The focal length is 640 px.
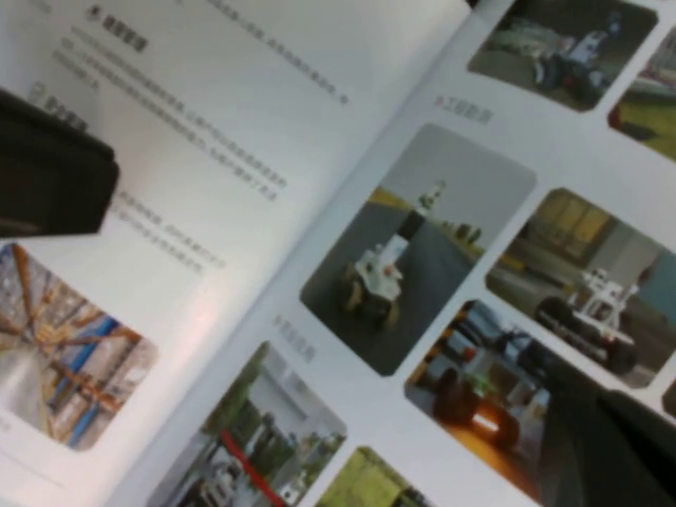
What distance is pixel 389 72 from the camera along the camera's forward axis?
188mm

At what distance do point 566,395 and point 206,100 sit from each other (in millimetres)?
133

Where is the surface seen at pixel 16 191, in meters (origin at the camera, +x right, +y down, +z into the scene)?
(-0.067, -0.016, 0.135)

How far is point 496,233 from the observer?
0.153 metres

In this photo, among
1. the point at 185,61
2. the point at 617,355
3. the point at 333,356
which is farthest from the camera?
the point at 185,61

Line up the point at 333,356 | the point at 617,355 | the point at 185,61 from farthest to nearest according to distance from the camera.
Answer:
1. the point at 185,61
2. the point at 333,356
3. the point at 617,355

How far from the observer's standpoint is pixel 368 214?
176 mm

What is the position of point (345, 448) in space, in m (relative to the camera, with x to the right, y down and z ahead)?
(0.002, 0.044, 0.155)

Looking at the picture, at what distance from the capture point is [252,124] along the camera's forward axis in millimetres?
190

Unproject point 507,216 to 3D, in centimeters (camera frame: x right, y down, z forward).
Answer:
(4.1, -1.2, 15.3)

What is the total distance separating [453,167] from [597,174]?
0.035 m

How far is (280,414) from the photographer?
16.7 cm

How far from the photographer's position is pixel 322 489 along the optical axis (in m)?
0.155

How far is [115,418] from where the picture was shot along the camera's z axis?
0.194 metres

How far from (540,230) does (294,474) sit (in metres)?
0.084

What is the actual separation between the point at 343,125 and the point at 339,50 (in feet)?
0.070

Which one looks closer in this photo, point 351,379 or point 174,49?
point 351,379

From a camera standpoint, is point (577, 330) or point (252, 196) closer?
point (577, 330)

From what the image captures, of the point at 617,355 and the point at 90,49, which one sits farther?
the point at 90,49

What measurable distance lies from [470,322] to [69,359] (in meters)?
0.121

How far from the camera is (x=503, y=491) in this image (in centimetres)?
14.2

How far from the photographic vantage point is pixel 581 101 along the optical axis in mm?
154
